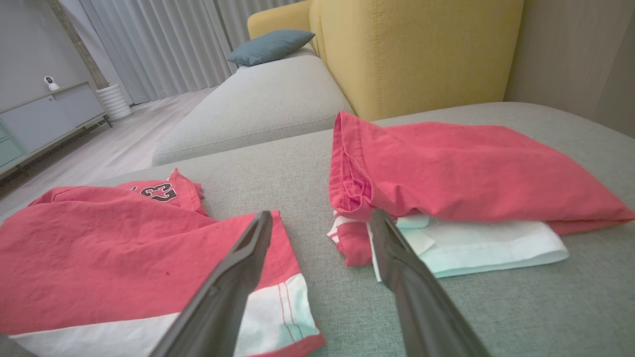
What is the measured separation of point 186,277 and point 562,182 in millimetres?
290

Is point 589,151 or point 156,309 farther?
point 589,151

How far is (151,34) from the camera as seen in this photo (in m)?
3.063

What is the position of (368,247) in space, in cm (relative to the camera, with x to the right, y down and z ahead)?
(3.6, 3.5, 17.5)

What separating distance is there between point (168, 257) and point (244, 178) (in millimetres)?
143

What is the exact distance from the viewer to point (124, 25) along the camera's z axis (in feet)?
9.744

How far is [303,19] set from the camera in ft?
7.733

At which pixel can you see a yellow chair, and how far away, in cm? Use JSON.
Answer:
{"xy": [421, 49], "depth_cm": 45.2}

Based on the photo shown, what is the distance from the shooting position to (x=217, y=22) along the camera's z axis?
304.2 cm

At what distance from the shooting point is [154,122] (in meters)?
2.389

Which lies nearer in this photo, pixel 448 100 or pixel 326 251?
pixel 326 251

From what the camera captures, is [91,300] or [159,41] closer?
[91,300]

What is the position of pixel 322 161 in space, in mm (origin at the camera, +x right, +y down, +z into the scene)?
(6, -46, 307)

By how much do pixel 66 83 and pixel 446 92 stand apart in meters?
3.685

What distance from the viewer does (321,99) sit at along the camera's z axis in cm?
65.6

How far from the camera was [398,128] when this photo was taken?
0.242 meters

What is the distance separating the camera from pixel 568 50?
38.5 centimetres

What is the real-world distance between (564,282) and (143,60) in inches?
174.02
